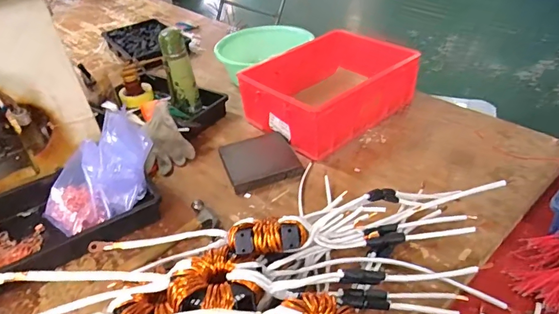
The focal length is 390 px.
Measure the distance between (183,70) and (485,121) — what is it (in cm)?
80.2

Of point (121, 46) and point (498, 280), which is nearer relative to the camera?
point (498, 280)

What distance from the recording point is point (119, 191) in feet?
2.546

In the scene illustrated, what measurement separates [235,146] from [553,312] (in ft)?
2.262

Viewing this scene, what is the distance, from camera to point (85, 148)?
30.31 inches

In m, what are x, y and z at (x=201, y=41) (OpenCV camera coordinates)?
(-0.313, -0.464, 1.592)

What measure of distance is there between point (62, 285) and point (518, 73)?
2668 millimetres

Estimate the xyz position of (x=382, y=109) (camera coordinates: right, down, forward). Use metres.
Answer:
(0.265, -0.123, 1.013)

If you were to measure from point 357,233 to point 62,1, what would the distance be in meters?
2.182

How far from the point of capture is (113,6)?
204.2 cm

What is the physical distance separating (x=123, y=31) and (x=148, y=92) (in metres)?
0.593

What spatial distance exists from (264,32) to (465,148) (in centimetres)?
69.3

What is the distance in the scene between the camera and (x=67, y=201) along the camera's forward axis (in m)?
0.792

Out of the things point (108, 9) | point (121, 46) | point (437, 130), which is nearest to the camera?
point (437, 130)

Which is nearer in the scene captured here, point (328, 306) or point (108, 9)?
point (328, 306)

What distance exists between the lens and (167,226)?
804mm

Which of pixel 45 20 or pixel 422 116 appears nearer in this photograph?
pixel 45 20

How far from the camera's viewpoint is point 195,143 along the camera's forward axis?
1059 mm

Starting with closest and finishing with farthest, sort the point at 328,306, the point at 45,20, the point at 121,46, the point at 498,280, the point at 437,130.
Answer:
the point at 328,306
the point at 498,280
the point at 45,20
the point at 437,130
the point at 121,46

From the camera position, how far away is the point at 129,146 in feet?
2.527

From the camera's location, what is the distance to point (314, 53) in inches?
43.92

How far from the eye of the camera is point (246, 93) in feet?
3.363

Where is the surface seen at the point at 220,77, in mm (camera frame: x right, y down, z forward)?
(-190, -257, 1274)
